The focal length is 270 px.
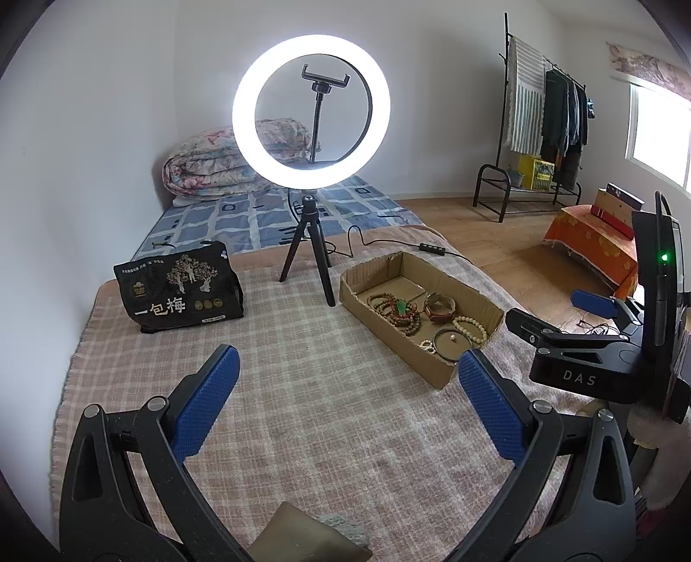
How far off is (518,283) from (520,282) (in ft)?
0.09

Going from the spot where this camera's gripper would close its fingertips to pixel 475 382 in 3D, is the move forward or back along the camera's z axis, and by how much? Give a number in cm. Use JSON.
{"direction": "back", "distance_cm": 3.9}

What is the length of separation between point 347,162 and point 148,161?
99.8cm

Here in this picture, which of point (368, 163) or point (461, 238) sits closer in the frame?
point (461, 238)

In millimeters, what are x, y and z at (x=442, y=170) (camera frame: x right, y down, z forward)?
(780, -834, 1963)

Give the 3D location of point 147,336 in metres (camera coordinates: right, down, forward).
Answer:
(-0.383, 0.123, 0.397)

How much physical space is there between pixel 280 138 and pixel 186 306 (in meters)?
0.89

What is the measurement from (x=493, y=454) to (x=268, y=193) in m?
1.18

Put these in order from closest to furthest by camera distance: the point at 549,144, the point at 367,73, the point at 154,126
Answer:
1. the point at 367,73
2. the point at 154,126
3. the point at 549,144

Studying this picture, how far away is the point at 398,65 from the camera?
1404 mm

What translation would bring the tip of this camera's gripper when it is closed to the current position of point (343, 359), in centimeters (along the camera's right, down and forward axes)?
(-0.3, 9.8, 26.2)

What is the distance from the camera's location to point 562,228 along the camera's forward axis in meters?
1.26

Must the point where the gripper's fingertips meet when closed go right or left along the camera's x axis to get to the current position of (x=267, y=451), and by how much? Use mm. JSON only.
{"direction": "left", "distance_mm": 97}

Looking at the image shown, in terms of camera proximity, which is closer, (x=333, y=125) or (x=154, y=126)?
(x=154, y=126)

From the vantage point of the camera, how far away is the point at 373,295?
50.1cm

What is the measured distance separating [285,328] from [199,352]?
158 mm

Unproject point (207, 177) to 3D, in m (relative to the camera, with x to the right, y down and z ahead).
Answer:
(-0.616, -0.422, 1.018)

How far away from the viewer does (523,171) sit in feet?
5.72

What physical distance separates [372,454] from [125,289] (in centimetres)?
48.2

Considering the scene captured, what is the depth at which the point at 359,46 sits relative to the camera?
1266mm

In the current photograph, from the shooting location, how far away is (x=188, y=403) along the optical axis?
2.70 inches

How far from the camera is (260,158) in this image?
34.9 cm

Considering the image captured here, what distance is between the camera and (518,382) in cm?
33.5

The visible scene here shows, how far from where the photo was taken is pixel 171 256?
1.211 feet

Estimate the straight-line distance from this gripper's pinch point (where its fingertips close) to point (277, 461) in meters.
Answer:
0.24

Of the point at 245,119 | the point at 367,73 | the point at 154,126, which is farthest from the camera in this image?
the point at 154,126
